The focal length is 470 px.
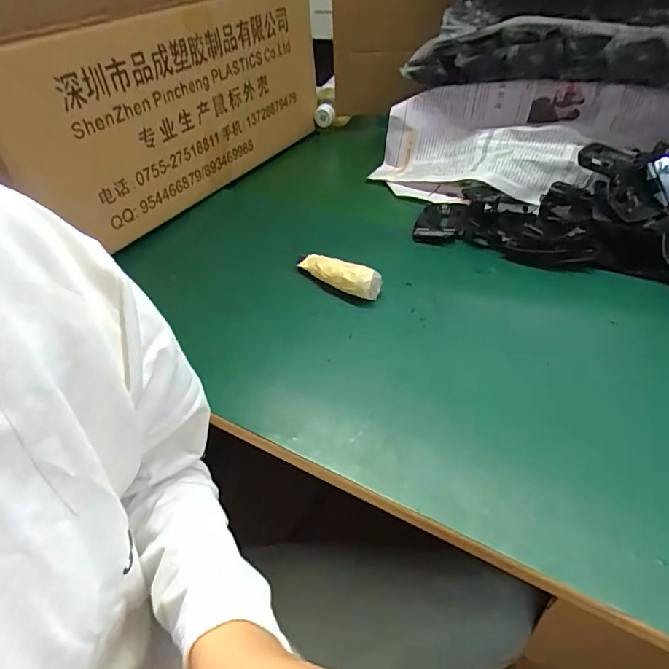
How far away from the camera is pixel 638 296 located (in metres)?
0.401

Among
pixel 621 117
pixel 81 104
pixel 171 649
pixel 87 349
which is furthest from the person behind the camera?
pixel 621 117

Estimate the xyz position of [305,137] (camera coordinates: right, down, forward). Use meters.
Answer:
(-0.046, -0.313, 0.753)

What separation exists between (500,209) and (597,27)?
217 mm

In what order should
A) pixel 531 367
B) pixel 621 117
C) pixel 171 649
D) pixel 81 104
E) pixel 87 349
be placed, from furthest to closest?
pixel 621 117 > pixel 81 104 > pixel 531 367 > pixel 171 649 > pixel 87 349

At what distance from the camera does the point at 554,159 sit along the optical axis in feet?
1.801

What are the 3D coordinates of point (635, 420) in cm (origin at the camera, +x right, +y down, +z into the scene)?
(25.9, 7.4, 40.8)

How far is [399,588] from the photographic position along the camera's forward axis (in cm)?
44.9

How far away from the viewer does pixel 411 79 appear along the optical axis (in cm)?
64.5

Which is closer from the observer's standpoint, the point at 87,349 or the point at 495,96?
the point at 87,349

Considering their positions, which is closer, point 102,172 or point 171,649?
point 171,649

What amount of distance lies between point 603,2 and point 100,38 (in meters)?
0.558

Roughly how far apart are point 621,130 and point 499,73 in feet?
0.517

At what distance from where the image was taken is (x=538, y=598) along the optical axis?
45.7 centimetres

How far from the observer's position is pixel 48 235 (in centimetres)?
21.0

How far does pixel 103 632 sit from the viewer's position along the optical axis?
0.246 metres

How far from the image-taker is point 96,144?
0.481 m

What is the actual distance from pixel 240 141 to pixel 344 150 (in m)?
0.208

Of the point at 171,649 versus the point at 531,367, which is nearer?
the point at 171,649

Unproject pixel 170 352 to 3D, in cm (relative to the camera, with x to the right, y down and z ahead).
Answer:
(-9.4, 1.0, 27.3)

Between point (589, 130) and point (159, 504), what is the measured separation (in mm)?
561

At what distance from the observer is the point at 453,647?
44.7 cm

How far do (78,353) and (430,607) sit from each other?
1.287 feet
